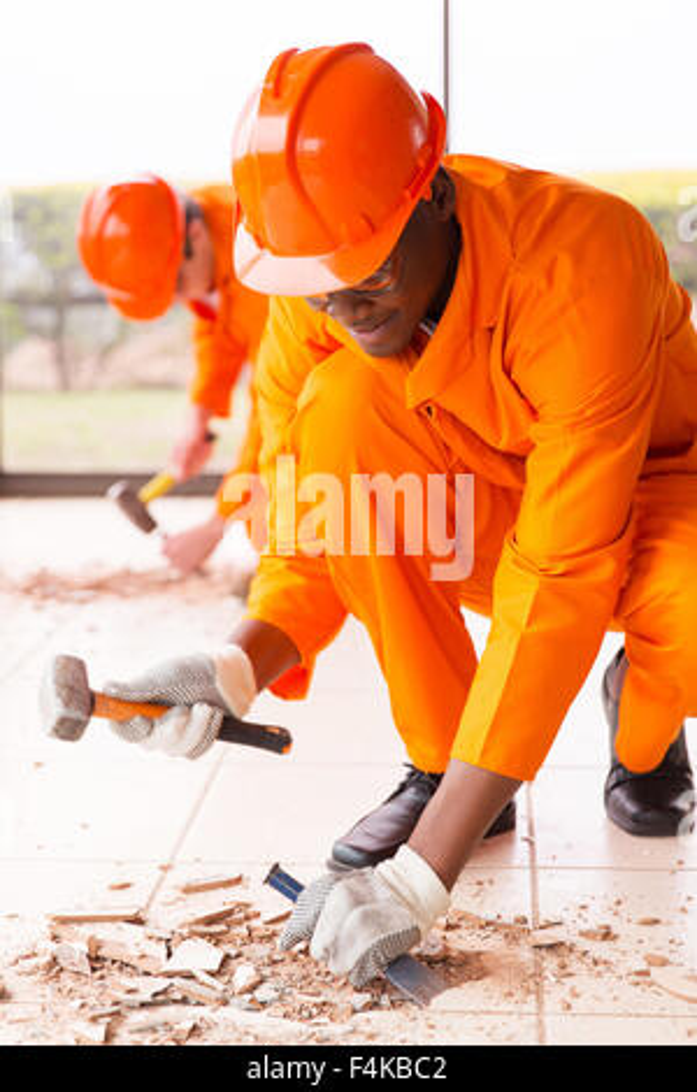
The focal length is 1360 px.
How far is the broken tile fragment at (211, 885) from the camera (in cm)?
206.4
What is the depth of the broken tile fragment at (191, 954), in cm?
184.6
